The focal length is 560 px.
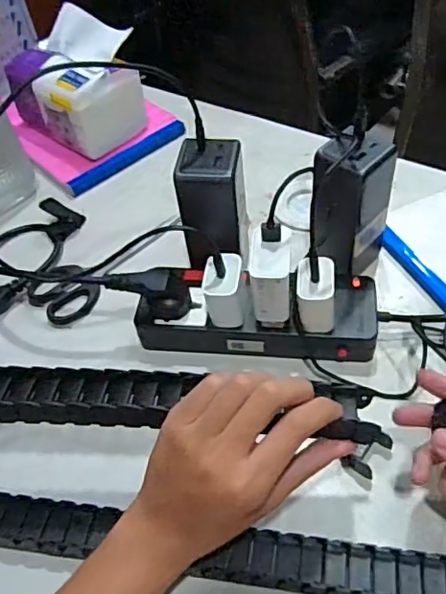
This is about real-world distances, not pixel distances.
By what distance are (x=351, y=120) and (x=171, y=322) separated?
2.451ft

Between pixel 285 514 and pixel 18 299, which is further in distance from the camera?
pixel 18 299

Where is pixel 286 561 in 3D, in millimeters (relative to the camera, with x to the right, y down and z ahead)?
(41, 167, 363)

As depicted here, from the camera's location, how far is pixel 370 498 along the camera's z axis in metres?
0.395

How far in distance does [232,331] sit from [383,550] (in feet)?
0.634

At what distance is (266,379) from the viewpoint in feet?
0.991

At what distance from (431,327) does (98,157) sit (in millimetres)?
410

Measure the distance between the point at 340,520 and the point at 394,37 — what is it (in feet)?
2.941

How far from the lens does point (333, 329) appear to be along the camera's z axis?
443mm

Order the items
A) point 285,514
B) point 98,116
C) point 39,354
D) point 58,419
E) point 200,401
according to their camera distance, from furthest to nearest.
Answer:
point 98,116 → point 39,354 → point 285,514 → point 58,419 → point 200,401

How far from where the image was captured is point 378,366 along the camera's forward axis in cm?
46.1

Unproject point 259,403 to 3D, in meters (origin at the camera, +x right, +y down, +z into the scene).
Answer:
(0.020, 0.056, 0.298)

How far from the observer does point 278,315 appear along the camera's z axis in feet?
1.397

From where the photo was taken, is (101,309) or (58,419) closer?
(58,419)

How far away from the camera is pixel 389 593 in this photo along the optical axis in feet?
1.130

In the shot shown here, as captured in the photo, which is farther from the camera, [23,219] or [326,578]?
[23,219]

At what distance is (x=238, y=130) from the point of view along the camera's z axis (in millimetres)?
679

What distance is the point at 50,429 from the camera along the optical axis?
1.524 feet

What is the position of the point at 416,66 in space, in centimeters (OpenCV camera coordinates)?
(31.5, -37.6, 87.4)

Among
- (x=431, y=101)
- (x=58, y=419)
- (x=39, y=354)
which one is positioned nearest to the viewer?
(x=58, y=419)

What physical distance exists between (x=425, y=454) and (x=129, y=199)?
42.4 cm

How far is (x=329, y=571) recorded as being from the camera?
14.03 inches

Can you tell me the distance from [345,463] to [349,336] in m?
0.096
